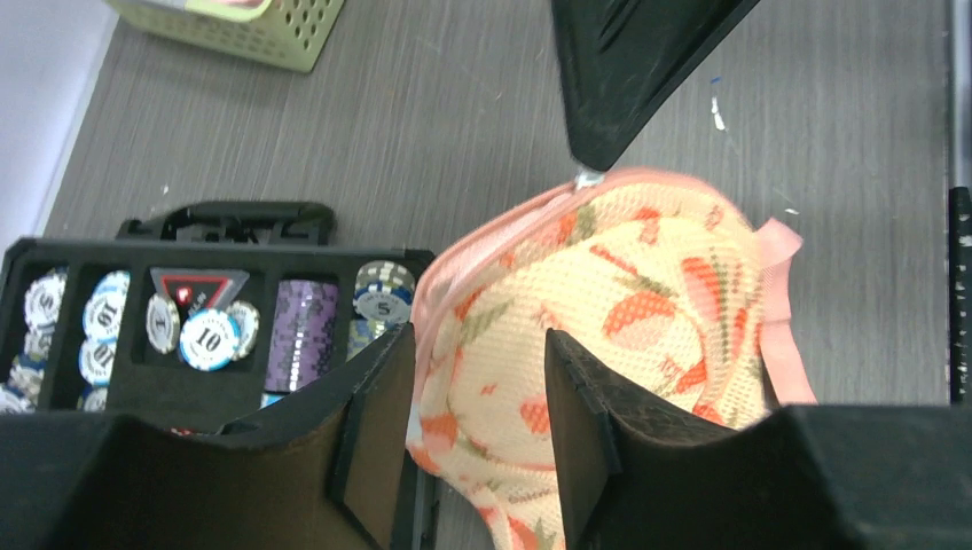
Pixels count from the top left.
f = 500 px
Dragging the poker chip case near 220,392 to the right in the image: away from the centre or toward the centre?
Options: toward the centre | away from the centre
toward the centre
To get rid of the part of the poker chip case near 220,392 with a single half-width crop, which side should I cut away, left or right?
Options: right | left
left
